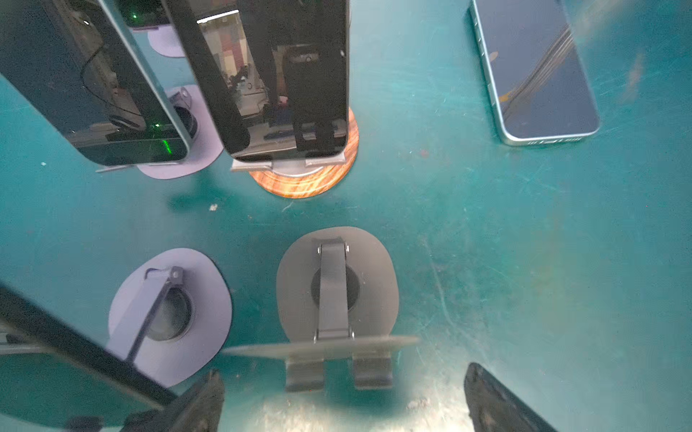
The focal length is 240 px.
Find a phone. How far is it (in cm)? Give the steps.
Pixel: (541, 96)
Edges: (485, 79), (579, 57)
Span in pixels = √((579 - 485)² + (79 - 57)²) = 97 px
Real span ≈ 8.0 cm
Distance from the camera = focal length × real span / span in pixels = 240 × 8.0 / 97 = 19.8 cm
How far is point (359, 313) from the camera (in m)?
0.16
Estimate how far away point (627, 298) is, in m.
0.16
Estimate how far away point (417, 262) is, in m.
0.17
